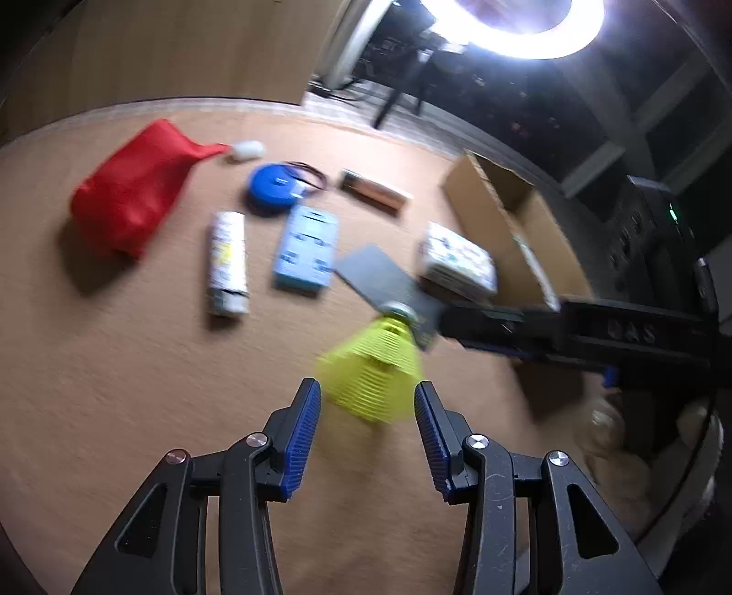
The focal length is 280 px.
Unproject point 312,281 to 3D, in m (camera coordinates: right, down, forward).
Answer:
(-0.038, -0.021, 0.189)

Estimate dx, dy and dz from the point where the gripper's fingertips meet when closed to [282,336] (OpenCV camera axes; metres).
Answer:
(-0.054, -0.019, 0.043)

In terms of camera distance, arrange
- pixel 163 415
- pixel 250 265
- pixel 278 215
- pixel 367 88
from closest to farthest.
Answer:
pixel 163 415 < pixel 250 265 < pixel 278 215 < pixel 367 88

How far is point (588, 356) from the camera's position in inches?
3.14

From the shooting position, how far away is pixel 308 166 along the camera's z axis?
24.9 cm

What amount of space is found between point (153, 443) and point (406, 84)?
1.635 feet

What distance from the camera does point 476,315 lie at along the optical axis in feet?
0.43

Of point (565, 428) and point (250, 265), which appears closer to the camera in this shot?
point (250, 265)

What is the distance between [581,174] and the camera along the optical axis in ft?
2.31

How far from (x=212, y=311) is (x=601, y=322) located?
19.5 centimetres

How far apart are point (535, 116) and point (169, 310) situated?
0.86 m

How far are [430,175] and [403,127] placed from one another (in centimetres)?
14.2

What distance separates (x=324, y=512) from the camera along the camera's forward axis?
0.441ft

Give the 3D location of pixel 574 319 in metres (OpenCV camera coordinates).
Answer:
(0.074, 0.002, 0.081)

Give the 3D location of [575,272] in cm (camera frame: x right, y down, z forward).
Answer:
(29.7, -5.7, 32.0)

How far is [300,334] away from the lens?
7.04 inches

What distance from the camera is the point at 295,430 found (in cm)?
8.5

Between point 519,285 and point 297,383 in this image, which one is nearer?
point 297,383

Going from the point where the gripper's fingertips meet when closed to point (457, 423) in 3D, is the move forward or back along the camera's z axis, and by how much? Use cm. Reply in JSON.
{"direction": "back", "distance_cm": 4.3}

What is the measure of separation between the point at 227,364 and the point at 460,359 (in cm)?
18.0

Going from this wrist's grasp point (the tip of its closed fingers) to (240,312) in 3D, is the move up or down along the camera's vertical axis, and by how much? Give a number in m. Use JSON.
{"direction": "up", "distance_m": 0.034}

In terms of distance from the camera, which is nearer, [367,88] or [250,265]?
[250,265]

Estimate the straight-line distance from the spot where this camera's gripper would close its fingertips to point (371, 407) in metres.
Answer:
0.04

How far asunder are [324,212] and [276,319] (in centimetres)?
10.6

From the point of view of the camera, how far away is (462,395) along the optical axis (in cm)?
21.3

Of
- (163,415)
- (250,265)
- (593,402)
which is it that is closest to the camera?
(163,415)

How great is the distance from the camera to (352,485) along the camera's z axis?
149 mm
